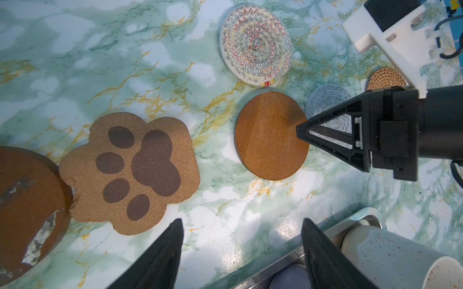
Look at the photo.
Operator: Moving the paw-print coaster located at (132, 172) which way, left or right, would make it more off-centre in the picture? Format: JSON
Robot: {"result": "left"}
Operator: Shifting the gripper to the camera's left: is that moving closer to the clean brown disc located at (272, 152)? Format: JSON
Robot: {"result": "no"}
